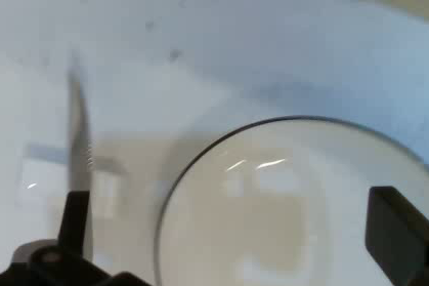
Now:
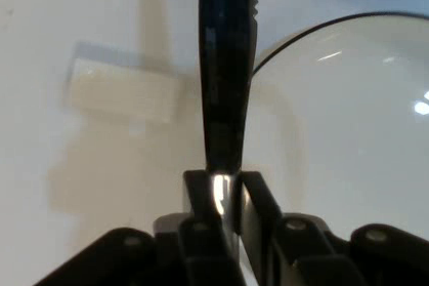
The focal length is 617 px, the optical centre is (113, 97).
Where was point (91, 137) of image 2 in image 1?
[40, 233]
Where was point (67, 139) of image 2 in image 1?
[18, 235]
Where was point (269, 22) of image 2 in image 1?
[200, 122]
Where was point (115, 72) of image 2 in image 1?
[60, 170]
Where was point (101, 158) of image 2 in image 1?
hidden
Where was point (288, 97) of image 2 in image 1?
[219, 194]
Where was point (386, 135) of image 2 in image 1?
[311, 231]
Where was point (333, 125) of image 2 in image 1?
[261, 221]
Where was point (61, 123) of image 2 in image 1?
[13, 219]
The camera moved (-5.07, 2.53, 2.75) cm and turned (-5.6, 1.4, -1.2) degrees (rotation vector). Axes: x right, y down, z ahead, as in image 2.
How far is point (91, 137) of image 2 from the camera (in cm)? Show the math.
Match in image 1: (40, 233)
Lens distortion: small
Corrected for the turn = (40, 233) rotated by (5.6, -1.4, 1.2) degrees = (24, 170)
Shift in x = 24 - 91 = -67 px
Pixels from centre = 24 - 113 = -89 px
Depth = (focal length * move right - pixels from centre * move ahead) / shift = (617 * (-5.07) - (-89) * 2.75) / (-67) = (-3128.19 - (-244.75)) / (-67) = -2883.44 / (-67) = 43.0 cm
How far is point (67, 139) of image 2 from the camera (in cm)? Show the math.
Match in image 1: (18, 235)
Lens distortion: small
Corrected for the turn = (18, 235) rotated by (5.6, -1.4, 1.2) degrees = (2, 171)
Shift in x = 2 - 67 = -65 px
Pixels from centre = 2 - 113 = -111 px
Depth = (focal length * move right - pixels from centre * move ahead) / shift = (617 * (-5.07) - (-111) * 2.75) / (-65) = (-3128.19 - (-305.25)) / (-65) = -2822.94 / (-65) = 43.4 cm
